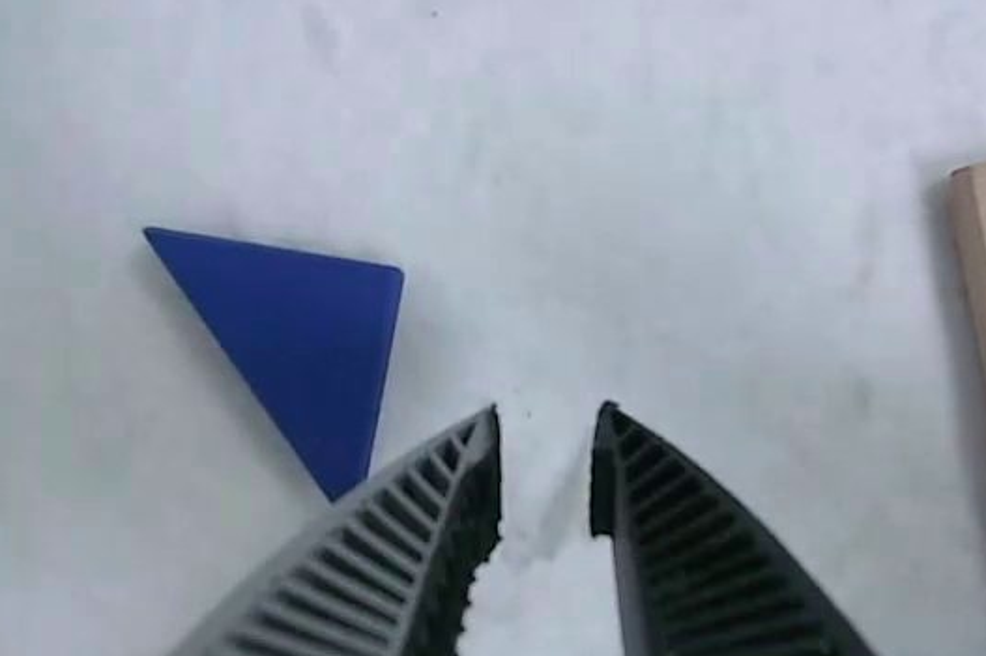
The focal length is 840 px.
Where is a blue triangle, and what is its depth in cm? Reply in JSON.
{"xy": [298, 326], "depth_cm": 14.7}
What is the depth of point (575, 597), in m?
0.15
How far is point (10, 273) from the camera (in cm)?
15.4
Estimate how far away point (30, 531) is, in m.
0.15
